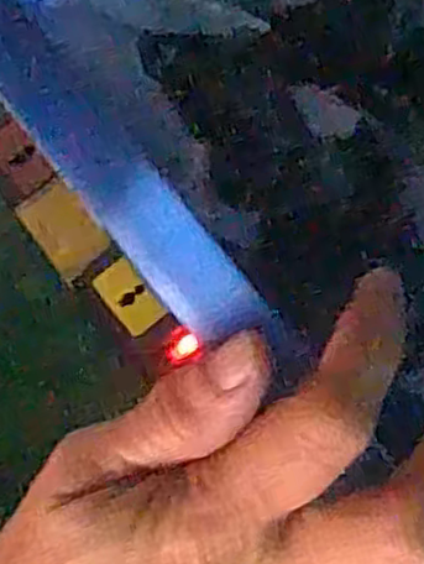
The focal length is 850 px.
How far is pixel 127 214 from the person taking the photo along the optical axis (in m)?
0.210

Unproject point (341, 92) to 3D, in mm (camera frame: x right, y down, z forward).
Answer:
(67, -98, 434)

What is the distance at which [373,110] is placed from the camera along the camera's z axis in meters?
0.436

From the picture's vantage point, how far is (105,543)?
0.646 ft

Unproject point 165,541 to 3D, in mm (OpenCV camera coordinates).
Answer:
(-10, 58, 193)

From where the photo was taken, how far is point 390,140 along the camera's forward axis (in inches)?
17.27

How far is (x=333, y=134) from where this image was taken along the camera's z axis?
1.438 feet

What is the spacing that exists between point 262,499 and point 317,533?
0.57 inches

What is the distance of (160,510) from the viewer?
0.633 feet

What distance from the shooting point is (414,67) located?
43.3cm

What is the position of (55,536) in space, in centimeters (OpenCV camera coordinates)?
(-3.5, 5.8, 19.9)

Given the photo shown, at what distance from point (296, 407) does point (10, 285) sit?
39.9 cm

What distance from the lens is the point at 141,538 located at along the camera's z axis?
194 millimetres

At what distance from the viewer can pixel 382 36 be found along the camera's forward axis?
1.399ft
